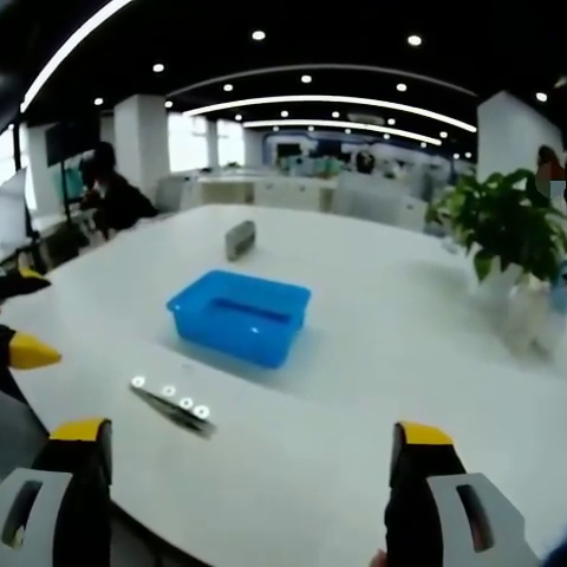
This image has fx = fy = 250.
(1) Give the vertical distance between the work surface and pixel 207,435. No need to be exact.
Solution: It's 0.00 m up.
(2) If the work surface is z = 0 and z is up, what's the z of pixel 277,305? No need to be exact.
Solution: It's 0.02 m up.
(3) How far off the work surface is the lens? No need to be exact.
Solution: The camera is at 0.23 m.
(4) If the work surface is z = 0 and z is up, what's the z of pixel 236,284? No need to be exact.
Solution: It's 0.04 m up.
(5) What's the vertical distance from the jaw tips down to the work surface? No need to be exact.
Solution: The tips are 0.11 m up.
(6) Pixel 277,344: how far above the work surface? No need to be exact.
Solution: It's 0.05 m up.
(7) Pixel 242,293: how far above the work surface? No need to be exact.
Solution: Its height is 0.03 m.
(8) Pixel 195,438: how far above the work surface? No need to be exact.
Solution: It's 0.00 m up.
